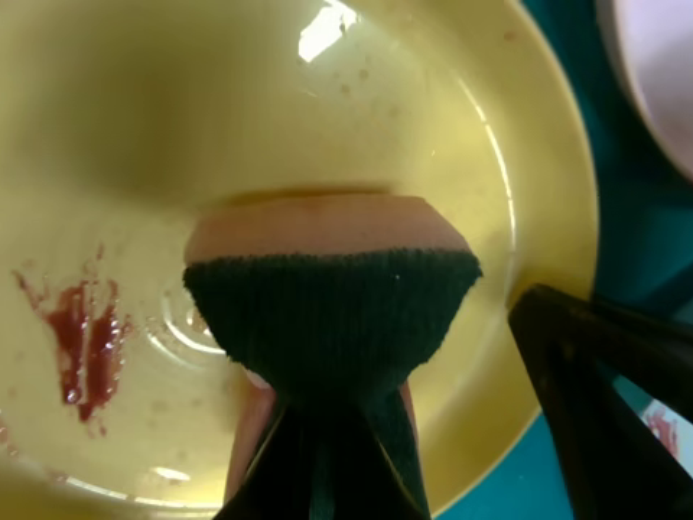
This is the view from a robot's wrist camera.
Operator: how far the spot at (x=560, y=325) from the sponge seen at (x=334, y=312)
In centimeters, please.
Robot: roughly 7.0 centimeters
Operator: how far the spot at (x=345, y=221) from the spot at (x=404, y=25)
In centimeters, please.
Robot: roughly 5.0 centimeters
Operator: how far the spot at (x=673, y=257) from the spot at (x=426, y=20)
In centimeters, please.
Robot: roughly 11.4 centimeters
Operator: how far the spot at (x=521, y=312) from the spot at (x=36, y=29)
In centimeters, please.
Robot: roughly 13.8 centimeters
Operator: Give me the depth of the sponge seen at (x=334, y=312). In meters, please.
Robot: roughly 0.086 meters
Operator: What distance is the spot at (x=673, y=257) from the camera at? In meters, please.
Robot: roughly 0.157 meters
